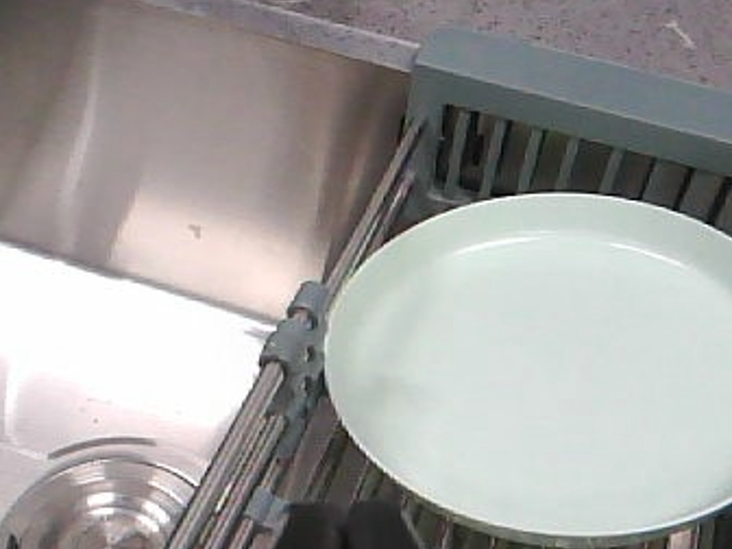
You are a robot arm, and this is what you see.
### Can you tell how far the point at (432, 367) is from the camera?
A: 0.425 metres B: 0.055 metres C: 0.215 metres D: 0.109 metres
A

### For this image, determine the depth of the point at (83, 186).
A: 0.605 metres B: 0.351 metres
A

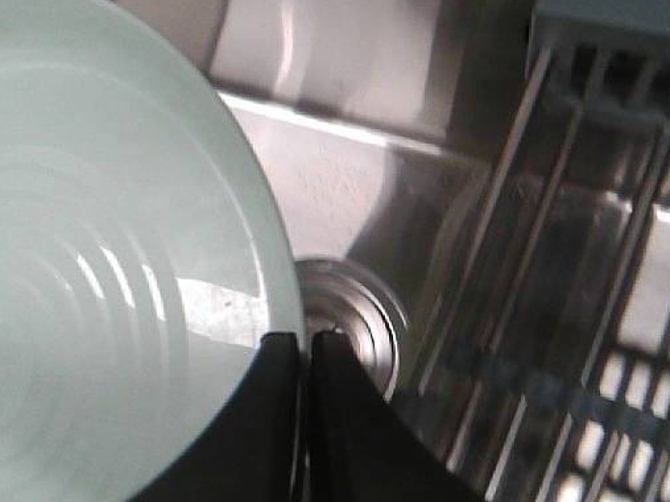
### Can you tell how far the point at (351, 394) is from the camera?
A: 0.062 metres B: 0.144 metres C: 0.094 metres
C

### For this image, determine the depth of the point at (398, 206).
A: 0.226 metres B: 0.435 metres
B

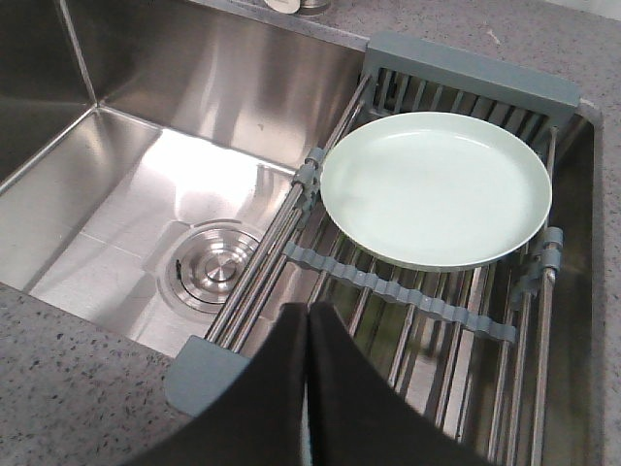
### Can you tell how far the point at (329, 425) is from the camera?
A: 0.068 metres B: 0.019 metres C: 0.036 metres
A

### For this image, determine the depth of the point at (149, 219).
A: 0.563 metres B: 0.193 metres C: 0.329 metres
A

